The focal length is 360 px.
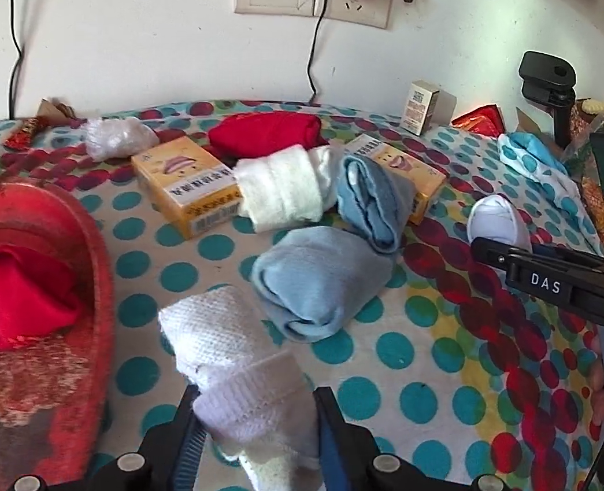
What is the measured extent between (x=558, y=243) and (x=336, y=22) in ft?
1.093

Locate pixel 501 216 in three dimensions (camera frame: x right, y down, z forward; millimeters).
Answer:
(152, -27, 241)

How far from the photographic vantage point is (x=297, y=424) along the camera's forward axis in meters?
0.091

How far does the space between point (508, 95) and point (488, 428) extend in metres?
0.464

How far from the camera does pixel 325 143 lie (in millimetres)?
294

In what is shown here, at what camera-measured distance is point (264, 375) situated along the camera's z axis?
0.311 ft

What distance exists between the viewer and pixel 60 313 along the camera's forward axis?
14.8cm

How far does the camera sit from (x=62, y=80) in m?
0.325

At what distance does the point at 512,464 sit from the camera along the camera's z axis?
0.496 ft

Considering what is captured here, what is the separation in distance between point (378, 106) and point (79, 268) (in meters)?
0.390

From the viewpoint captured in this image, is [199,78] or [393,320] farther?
[199,78]

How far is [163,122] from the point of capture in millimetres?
355

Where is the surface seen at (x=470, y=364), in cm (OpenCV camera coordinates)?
(10.8, 6.9, 19.6)

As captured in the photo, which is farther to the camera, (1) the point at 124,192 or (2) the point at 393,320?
(1) the point at 124,192

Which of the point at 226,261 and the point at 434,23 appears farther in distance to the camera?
the point at 434,23

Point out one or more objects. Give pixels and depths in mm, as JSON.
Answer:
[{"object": "white sock roll", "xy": [247, 381], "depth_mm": 92}, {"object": "red tray", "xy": [79, 225], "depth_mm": 183}, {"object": "spotted cloth", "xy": [432, 398], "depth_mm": 177}, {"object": "red cloth", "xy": [13, 300], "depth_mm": 135}]

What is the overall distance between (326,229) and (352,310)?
5.1 cm

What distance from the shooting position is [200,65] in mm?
360
